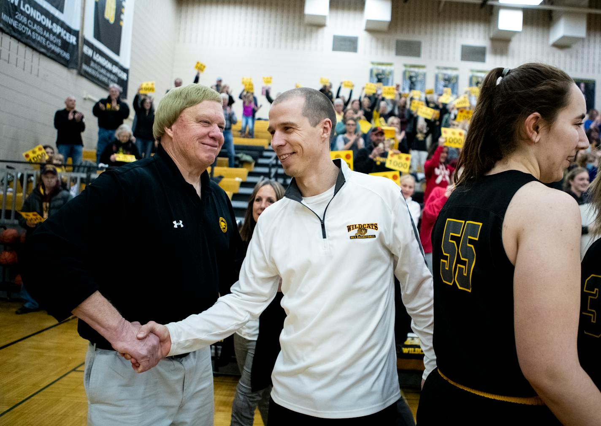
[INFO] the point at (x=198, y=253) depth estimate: 1.8 m
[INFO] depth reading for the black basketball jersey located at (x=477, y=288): 1.3 m
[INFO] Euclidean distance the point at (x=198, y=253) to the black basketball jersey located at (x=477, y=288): 0.8 m
